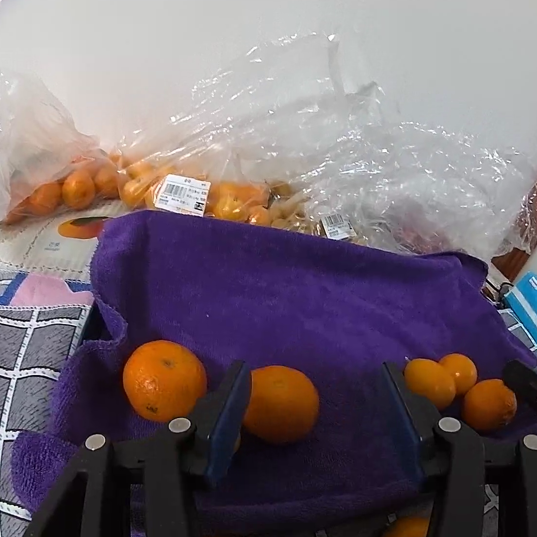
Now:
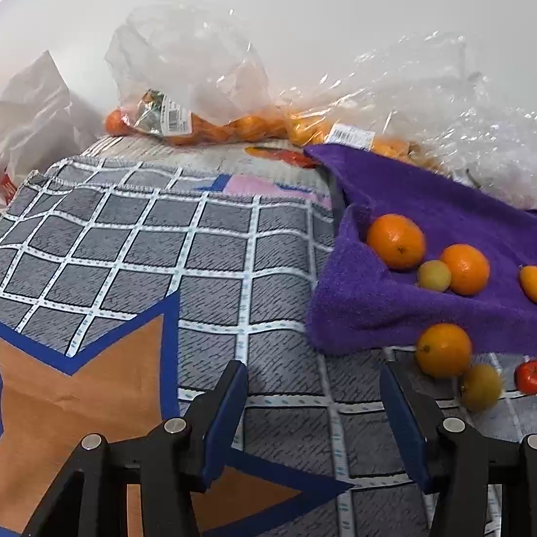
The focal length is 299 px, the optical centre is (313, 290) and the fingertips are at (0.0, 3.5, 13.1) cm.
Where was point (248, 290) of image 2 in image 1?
out of view
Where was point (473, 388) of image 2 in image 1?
out of view
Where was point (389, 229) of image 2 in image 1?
[142, 372]
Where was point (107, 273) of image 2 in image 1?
out of view
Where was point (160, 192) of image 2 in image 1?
out of view
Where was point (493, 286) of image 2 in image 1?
[353, 405]
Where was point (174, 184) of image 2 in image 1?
out of view
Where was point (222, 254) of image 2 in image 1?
out of view
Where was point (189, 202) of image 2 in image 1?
out of view
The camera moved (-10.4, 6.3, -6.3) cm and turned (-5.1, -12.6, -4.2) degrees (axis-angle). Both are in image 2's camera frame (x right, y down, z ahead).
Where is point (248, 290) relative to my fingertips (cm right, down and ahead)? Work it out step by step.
Match in image 1: out of view, so can't triangulate
Estimated depth ≈ 16.4 cm
Right of the camera = (x − centre x) × depth / focal length = (248 − 313) × 16.4 / 299 = -3.6 cm
Down from the camera = (y − centre y) × depth / focal length = (290 − 290) × 16.4 / 299 = 0.0 cm
Offset = (right, down, depth) − fingertips = (-3.6, 0.0, 16.4) − (0.0, 3.5, 13.1) = (-3.6, -3.5, 3.3) cm
Between the fingers? no
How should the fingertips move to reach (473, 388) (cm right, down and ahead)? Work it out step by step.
Match in image 1: out of view, so can't triangulate
Estimated depth ≈ 13.9 cm
Right of the camera ≈ 8.7 cm
Down from the camera ≈ 5.3 cm
Offset = (right, down, depth) − fingertips = (8.7, 5.3, 13.9) − (0.0, 3.5, 13.1) = (8.7, 1.8, 0.8) cm
Between the fingers? no
